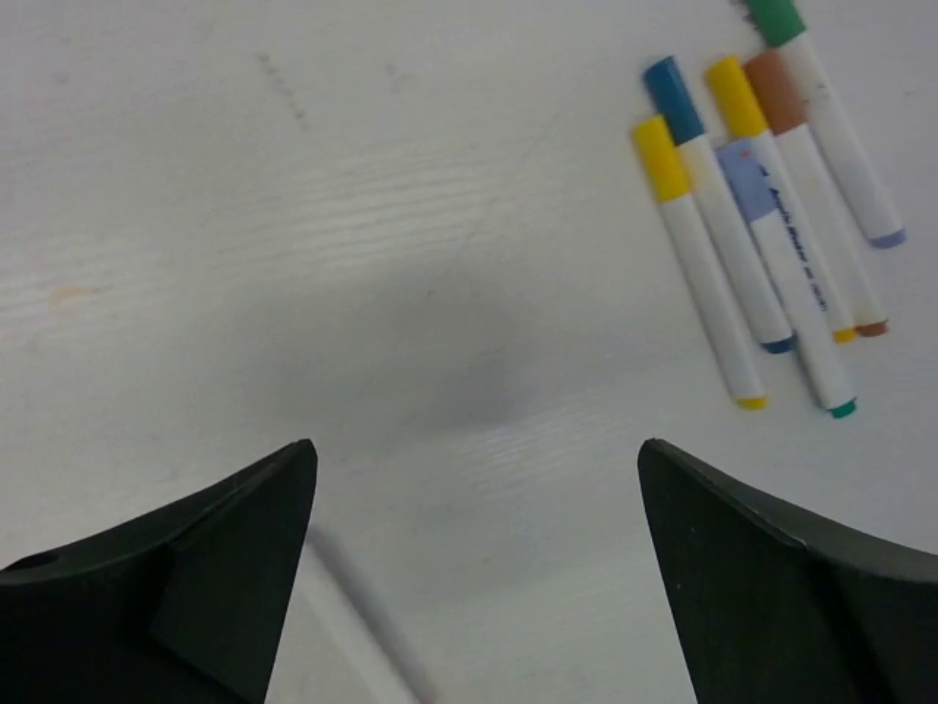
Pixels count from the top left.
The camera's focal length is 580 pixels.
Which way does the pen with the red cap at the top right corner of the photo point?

The pen at the top right corner has a green cap, not a red one, and its capped end points toward the top of the photo.

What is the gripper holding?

The gripper doesn't appear to be holding anything, as its two fingers are wide apart.

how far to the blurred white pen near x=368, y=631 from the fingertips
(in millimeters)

approximately 134 mm

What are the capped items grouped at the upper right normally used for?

Drawing, colouring or writing

